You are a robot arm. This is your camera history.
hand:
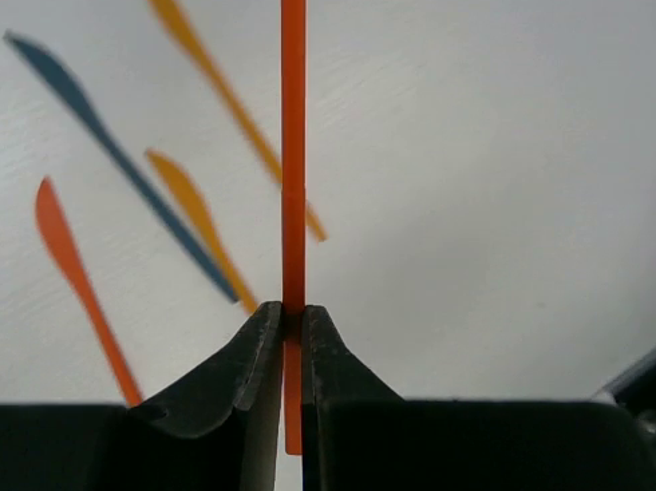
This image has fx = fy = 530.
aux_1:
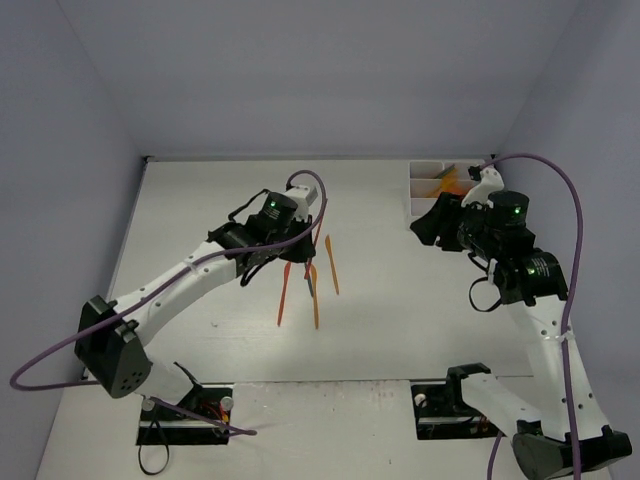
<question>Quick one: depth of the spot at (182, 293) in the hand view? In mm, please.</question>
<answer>305</answer>
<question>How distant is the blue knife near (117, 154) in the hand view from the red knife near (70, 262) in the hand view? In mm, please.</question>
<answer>65</answer>
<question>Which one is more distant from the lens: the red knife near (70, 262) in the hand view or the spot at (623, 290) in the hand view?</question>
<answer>spot at (623, 290) in the hand view</answer>
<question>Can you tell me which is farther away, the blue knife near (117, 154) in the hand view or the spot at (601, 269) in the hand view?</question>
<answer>spot at (601, 269) in the hand view</answer>
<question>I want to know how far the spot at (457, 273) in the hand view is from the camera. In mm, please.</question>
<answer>365</answer>
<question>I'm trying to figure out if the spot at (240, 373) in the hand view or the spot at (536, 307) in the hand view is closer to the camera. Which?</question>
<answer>spot at (240, 373) in the hand view</answer>
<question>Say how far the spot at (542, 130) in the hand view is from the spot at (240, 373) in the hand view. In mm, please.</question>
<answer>348</answer>
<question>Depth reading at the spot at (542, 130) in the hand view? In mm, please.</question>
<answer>379</answer>
